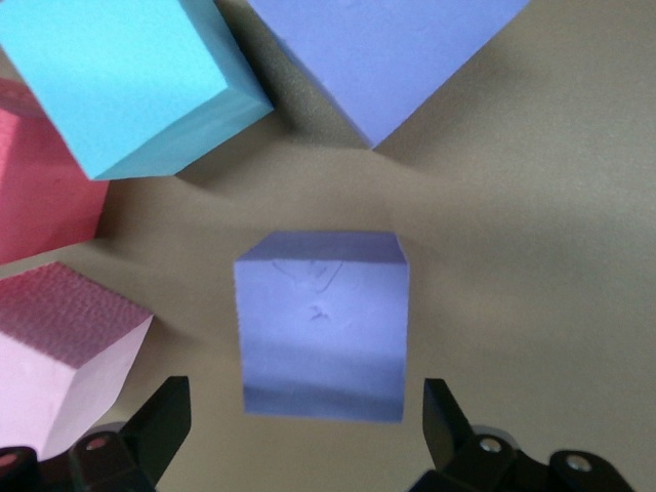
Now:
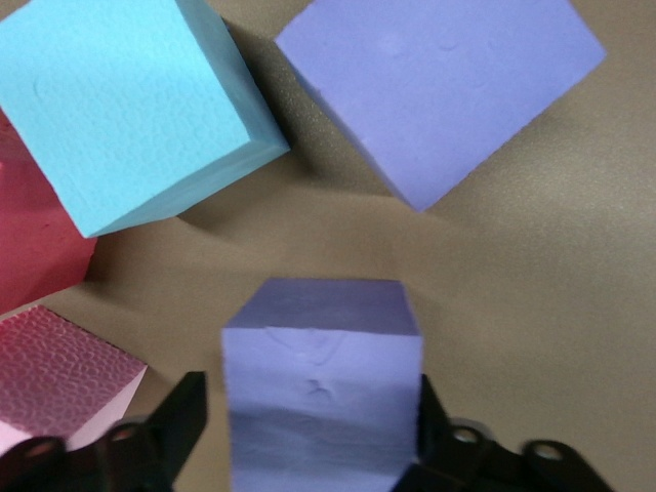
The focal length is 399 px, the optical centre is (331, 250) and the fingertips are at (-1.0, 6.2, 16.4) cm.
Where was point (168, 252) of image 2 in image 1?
[168, 209]
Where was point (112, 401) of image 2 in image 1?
[122, 339]
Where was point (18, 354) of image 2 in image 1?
[39, 298]
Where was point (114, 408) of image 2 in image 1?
[124, 345]
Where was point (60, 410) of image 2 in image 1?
[77, 342]
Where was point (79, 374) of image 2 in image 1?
[92, 317]
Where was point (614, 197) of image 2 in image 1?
[573, 142]
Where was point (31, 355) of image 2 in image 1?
[50, 299]
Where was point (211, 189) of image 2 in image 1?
[204, 145]
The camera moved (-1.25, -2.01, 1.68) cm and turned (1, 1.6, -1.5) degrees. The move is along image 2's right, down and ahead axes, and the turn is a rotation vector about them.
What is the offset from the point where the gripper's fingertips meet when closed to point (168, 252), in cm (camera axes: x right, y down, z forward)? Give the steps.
In image 1: (168, 209)
Lens distortion: small
Without the rotation = (168, 209) rotated by (-1, -1.6, 1.5) degrees = (156, 211)
Shift in y = 211 - 252 = -41 px
Pixels from centre = 211 - 250 = -39 px
Depth = (focal length * move down - pixels from centre * move ahead) / shift = (399 * (-2.01) - (-39) * 1.68) / (-41) = (-801.99 - (-65.52)) / (-41) = -736.47 / (-41) = 18.0 cm
Right of the camera = (x - centre x) * depth / focal length = (168 - 331) * 18.0 / 399 = -7.4 cm
Down from the camera = (y - centre y) * depth / focal length = (252 - 250) * 18.0 / 399 = 0.1 cm
From the fingertips = (right, down, depth) - fingertips = (-7.4, 0.1, 18.0) - (-1.0, 6.2, 16.4) = (-6.4, -6.1, 1.6) cm
Between the fingers? no
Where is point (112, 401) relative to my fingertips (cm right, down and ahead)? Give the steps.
In image 1: (122, 339)
Lens distortion: small
Without the rotation = (122, 339) rotated by (-1, -1.6, 1.5) degrees = (104, 342)
Shift in y = 342 - 401 = -59 px
Pixels from centre = 342 - 250 = 92 px
Depth = (focal length * move down - pixels from centre * move ahead) / shift = (399 * (-2.01) - 92 * 1.68) / (-59) = (-801.99 - 154.56) / (-59) = -956.55 / (-59) = 16.2 cm
Right of the camera = (x - centre x) * depth / focal length = (112 - 331) * 16.2 / 399 = -8.9 cm
Down from the camera = (y - centre y) * depth / focal length = (401 - 250) * 16.2 / 399 = 6.1 cm
From the fingertips = (right, down, depth) - fingertips = (-8.9, 6.1, 16.2) - (-1.0, 6.2, 16.4) = (-7.9, -0.1, -0.2) cm
Between the fingers? no
